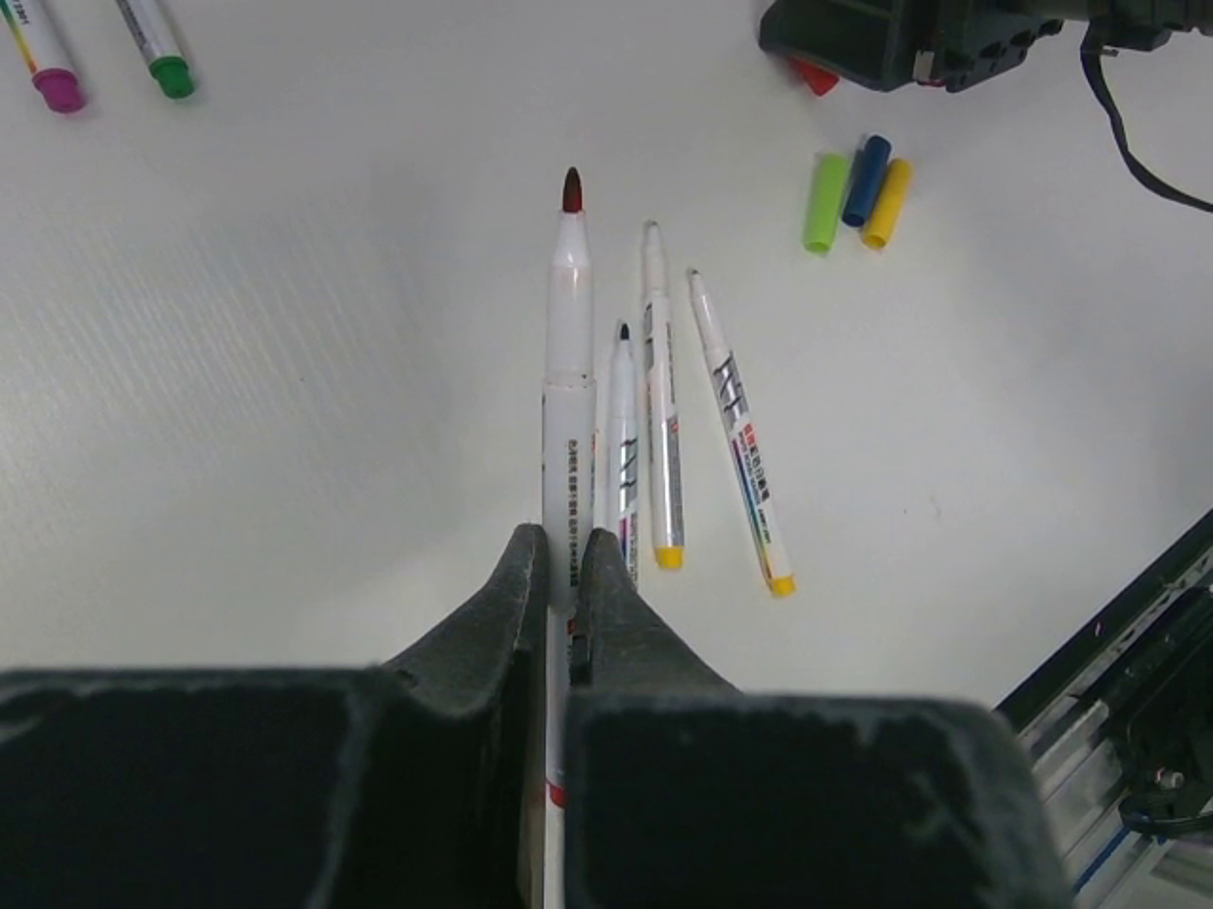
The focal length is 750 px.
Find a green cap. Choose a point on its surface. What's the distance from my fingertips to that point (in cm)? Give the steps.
Where the fingertips would meet: pixel (610, 553), depth ≈ 14.9 cm
Green cap: pixel (827, 197), depth ≈ 31.4 cm
Ahead = object depth - fingertip depth = 31.4 - 14.9 = 16.5 cm
Right of the fingertips ≈ 9.3 cm
Down from the fingertips ≈ -13.0 cm
Distance = √(ahead² + right² + down²) = √(16.5² + 9.3² + (-13.0)²) = 23.0 cm
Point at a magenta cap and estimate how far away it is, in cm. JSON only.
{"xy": [57, 84], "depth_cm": 20.2}
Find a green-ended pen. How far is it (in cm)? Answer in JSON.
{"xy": [179, 86], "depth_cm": 21.6}
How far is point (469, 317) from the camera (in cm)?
25.1
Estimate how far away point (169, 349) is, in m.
0.21
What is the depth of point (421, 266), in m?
0.25
